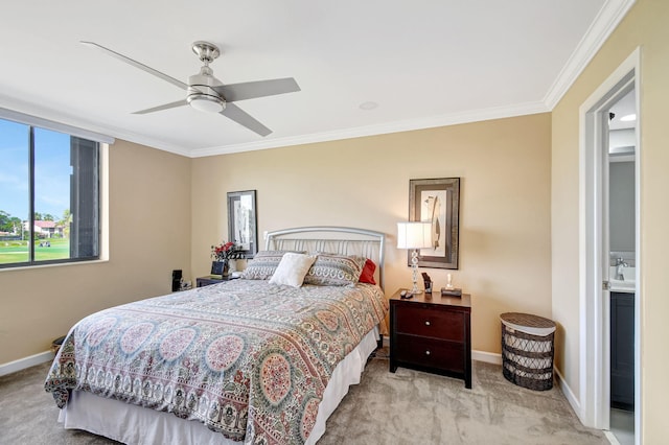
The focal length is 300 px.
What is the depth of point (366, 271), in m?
3.327
